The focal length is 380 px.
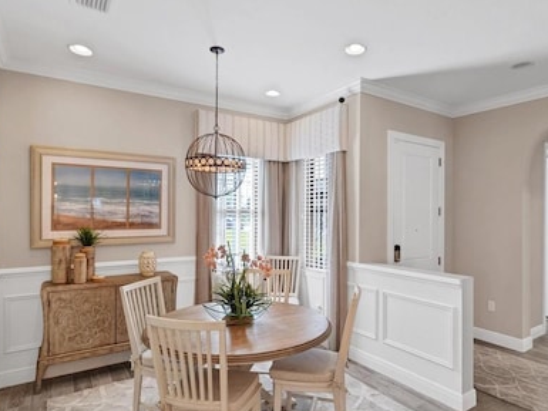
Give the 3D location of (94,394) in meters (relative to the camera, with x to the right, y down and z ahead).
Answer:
(-1.46, 1.57, 3.22)

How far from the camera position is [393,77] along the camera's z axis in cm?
365

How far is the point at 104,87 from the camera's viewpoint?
153 inches

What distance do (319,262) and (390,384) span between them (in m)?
1.53

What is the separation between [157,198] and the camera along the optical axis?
13.4 ft

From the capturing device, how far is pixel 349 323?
2.30 m

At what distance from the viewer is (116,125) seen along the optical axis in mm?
3936

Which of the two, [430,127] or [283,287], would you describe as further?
[430,127]

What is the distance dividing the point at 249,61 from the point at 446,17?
5.37ft

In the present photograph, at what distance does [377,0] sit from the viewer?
2.35m

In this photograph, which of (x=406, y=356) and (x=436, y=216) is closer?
(x=406, y=356)

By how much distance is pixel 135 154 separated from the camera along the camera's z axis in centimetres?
400

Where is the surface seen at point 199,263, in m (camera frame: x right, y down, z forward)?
(-0.78, 0.64, 4.15)

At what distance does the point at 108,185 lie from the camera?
3.86 meters

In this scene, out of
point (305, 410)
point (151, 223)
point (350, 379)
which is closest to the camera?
point (305, 410)

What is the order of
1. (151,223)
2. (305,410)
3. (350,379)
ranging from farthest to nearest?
(151,223) → (350,379) → (305,410)

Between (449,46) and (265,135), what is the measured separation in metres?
2.29

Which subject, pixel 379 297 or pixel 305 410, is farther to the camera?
pixel 379 297

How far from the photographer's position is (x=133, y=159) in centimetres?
397

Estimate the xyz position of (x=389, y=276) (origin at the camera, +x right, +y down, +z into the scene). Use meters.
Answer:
(1.10, 0.67, 3.44)

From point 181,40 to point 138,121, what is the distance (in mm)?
1310

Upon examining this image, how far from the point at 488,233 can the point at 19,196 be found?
15.9ft

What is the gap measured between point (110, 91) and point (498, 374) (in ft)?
15.2
